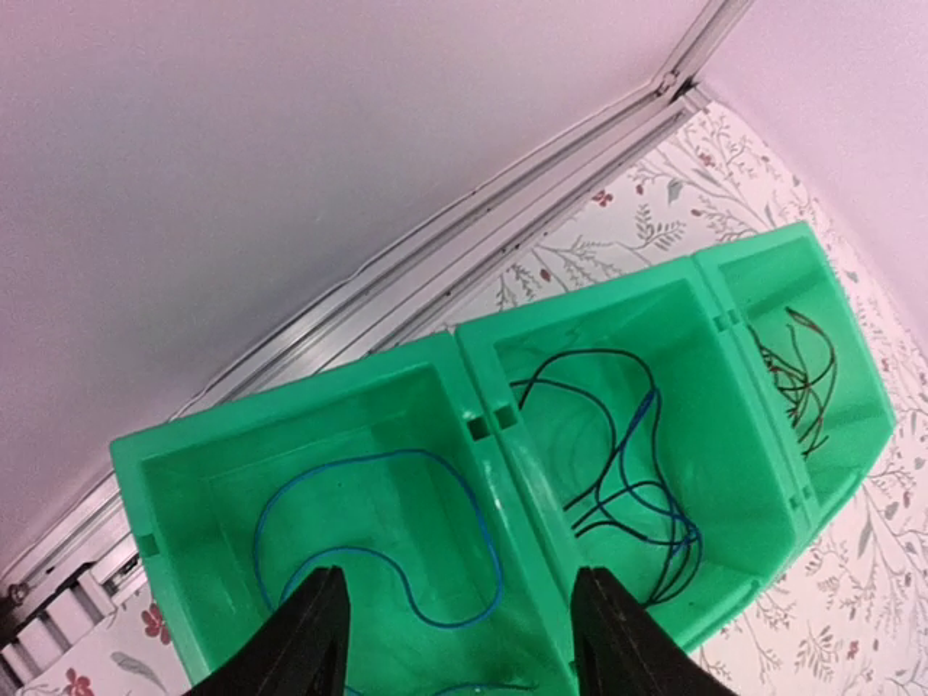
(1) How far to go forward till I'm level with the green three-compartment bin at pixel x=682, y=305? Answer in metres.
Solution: about 0.133 m
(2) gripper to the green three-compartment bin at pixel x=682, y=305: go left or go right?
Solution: right
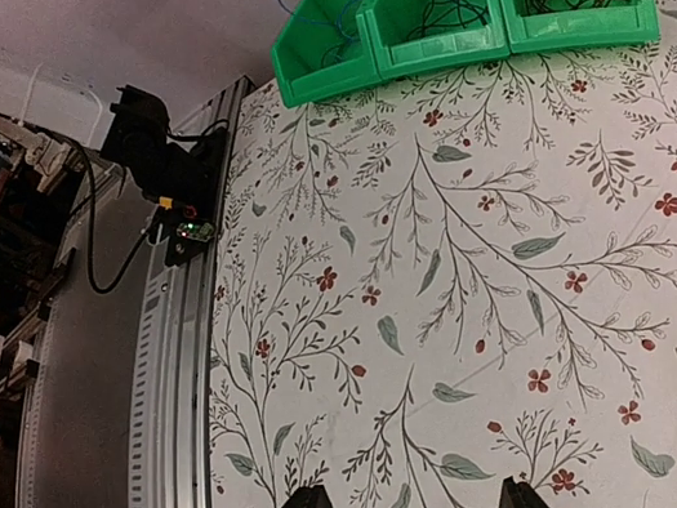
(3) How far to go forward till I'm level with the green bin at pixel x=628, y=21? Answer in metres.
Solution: about 0.256 m
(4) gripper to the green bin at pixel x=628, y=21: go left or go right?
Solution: right
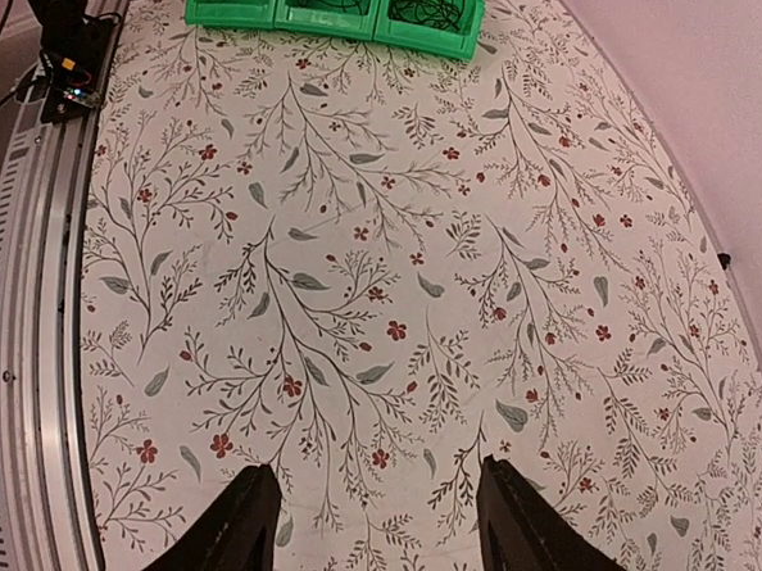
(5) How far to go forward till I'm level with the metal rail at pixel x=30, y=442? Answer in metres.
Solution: about 0.122 m
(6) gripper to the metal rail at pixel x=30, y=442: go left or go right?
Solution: left
